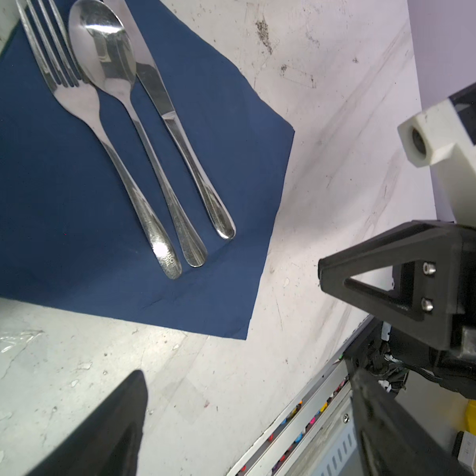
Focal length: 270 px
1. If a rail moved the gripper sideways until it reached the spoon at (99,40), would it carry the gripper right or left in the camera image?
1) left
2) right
1)
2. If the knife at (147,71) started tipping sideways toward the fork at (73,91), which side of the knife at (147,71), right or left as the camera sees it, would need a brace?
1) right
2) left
2)
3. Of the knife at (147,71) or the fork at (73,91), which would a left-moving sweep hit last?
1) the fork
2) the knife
1)
